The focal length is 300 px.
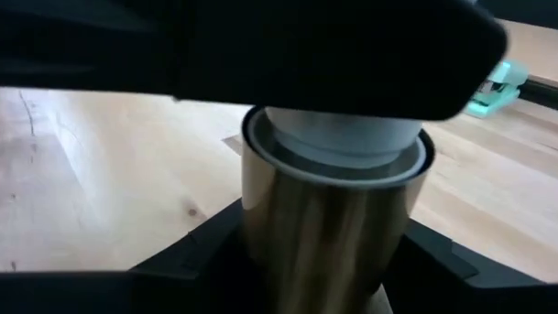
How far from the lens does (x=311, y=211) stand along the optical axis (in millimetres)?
58

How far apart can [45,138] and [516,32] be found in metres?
1.045

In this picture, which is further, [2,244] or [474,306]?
[2,244]

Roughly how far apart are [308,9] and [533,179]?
258 millimetres

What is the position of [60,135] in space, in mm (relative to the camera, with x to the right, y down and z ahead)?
(-149, -14, 202)

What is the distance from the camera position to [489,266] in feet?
0.199

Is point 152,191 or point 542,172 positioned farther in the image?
point 542,172

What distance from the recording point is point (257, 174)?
0.201 ft

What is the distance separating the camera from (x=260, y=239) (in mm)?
70

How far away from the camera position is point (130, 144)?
0.202 metres

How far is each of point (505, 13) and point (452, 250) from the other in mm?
1343

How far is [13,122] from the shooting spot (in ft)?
0.690

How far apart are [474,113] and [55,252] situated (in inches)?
13.76

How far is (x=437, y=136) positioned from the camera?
252 millimetres

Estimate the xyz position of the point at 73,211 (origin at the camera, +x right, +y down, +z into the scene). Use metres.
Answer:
(-0.103, 0.027, 0.149)

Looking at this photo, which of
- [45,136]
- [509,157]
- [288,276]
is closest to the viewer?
[288,276]

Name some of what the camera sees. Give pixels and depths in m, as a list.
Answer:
- shiny brass-coloured socket (324, 242): 0.061 m
- pale grey collar (343, 140): 0.053 m

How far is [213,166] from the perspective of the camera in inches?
7.47
